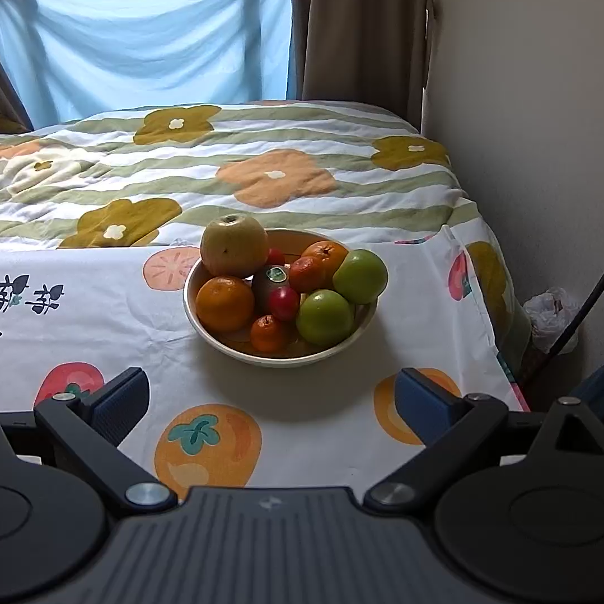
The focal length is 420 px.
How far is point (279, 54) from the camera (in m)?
1.552
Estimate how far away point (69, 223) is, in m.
0.931
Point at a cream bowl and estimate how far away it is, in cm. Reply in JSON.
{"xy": [217, 342], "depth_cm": 37.9}
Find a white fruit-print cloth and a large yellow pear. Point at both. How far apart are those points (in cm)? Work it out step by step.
White fruit-print cloth: pixel (51, 344), depth ~ 42.0 cm
Large yellow pear: pixel (233, 245), depth ~ 41.9 cm
Gap in the image plane ~ 23.5 cm
Depth gap = 42.0 - 41.9 = 0.1 cm
Distance = sqrt(gap in the image plane**2 + depth gap**2) = sqrt(23.5**2 + 0.1**2) = 23.5 cm
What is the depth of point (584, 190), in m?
0.692
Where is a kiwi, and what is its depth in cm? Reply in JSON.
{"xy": [270, 282], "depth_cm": 42.4}
